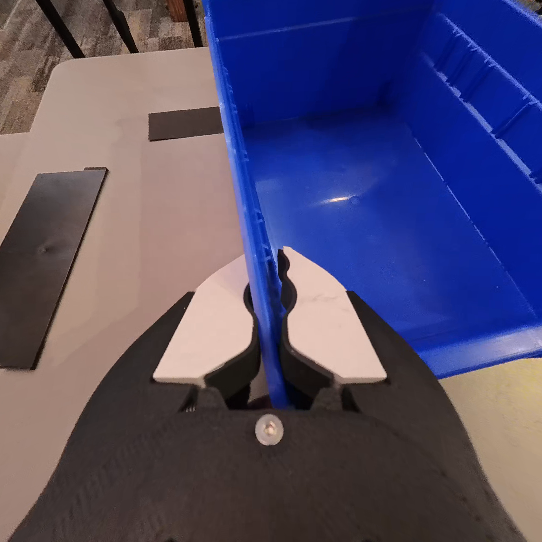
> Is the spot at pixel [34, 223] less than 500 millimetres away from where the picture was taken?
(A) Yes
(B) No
(A)
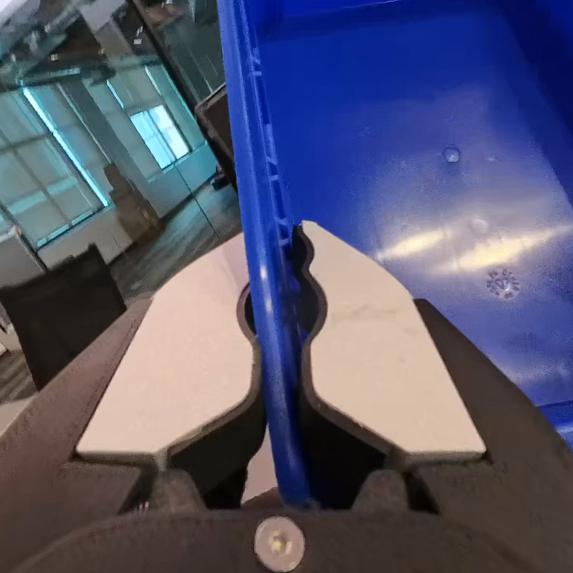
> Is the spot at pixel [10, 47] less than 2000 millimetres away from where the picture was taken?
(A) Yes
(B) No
(B)
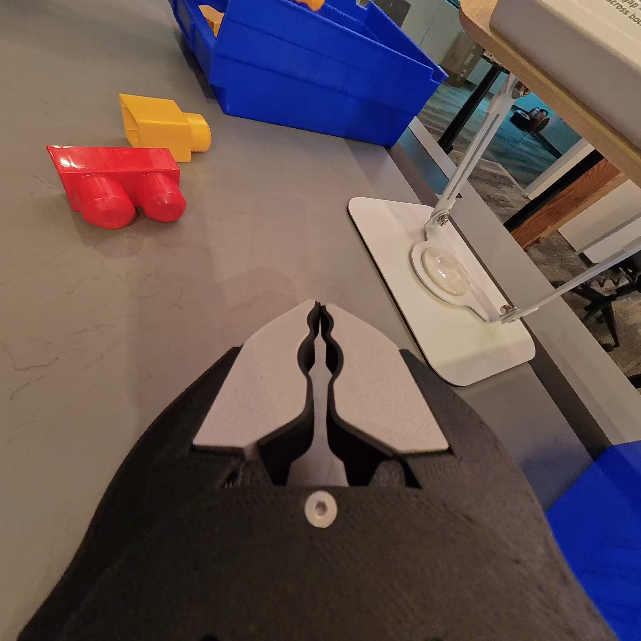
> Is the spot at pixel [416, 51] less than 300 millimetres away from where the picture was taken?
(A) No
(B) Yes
(A)
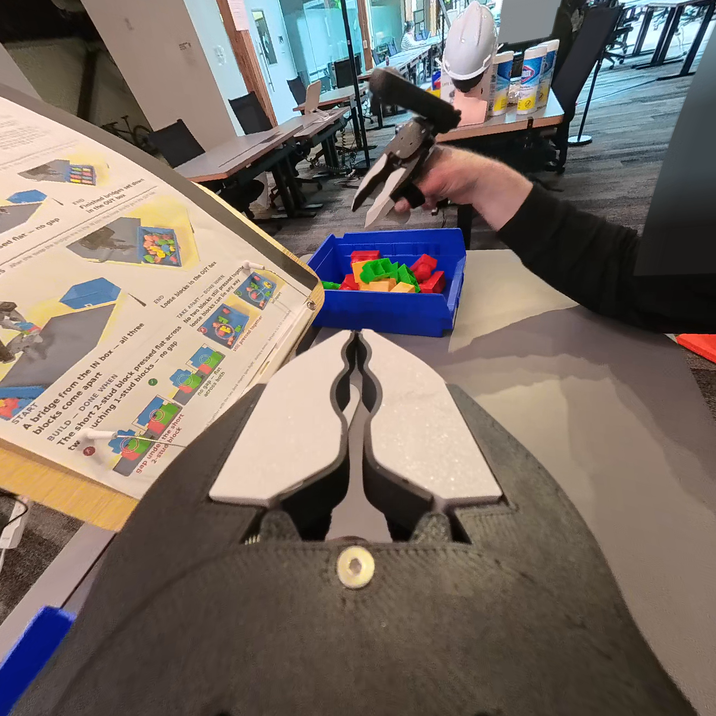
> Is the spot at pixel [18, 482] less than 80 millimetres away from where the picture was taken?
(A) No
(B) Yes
(A)
